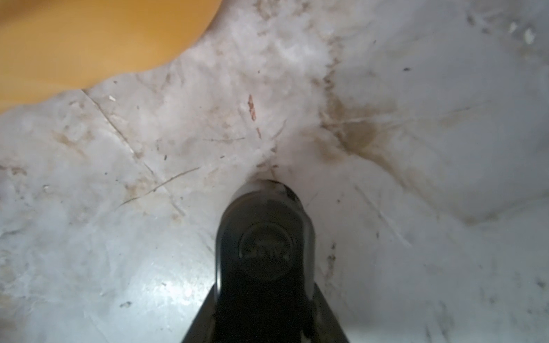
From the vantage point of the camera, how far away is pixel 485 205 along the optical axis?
9.0 centimetres

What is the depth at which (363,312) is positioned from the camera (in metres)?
0.10

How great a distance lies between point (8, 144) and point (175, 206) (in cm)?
8.7

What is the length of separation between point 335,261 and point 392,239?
0.02 metres

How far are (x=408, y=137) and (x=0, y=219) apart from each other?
0.19m

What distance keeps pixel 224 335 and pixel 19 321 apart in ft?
0.41

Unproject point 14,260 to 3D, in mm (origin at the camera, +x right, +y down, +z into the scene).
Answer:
(-130, 41, 112)

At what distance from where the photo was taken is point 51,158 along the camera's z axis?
104 millimetres

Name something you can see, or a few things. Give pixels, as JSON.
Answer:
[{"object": "black pliers", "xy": [265, 241]}]

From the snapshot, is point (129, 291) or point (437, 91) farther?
point (129, 291)

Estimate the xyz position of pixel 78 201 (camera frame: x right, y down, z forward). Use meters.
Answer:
(-0.091, 0.013, 0.105)

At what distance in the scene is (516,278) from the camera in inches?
3.62

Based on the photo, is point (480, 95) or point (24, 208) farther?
point (24, 208)

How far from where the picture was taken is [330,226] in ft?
0.32

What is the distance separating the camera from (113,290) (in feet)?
0.36

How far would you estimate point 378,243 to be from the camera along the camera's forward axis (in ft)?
0.31

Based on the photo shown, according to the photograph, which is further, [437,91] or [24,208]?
[24,208]

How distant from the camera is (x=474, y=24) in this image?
83mm
